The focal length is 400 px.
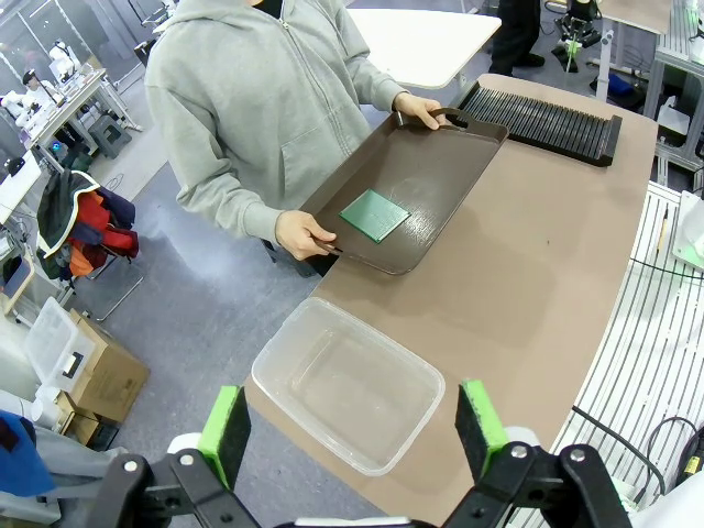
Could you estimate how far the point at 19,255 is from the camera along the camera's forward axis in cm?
198.1

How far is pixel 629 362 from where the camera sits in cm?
71.3

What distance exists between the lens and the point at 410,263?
0.650 metres

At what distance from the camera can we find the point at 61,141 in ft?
13.243

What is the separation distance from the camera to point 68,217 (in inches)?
71.98

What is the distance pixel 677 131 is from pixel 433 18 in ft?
4.706

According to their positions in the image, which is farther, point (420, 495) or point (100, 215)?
point (100, 215)

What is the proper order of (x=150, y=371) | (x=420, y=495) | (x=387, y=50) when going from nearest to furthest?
(x=420, y=495), (x=387, y=50), (x=150, y=371)

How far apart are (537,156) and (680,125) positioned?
60.44 inches

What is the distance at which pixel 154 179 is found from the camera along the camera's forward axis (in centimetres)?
306.7

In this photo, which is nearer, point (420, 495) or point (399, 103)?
point (420, 495)

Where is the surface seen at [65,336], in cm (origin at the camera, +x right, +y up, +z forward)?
(-151.5, -35.2, 168.4)

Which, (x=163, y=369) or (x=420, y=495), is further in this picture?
(x=163, y=369)

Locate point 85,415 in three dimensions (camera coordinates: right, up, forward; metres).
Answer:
(-1.460, -0.797, 1.712)

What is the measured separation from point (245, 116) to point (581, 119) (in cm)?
86.7

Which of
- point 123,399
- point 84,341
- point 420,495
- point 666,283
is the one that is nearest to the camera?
point 420,495

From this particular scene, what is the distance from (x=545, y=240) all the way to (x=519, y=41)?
1945 mm

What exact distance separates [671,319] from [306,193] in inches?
36.33

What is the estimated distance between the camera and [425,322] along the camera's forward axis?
78.1 cm

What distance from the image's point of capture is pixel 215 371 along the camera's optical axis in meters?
1.908

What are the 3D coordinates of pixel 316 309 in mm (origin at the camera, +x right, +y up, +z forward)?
(-71, -79, 768)

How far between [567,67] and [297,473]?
2885 mm

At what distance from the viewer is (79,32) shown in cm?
415.0
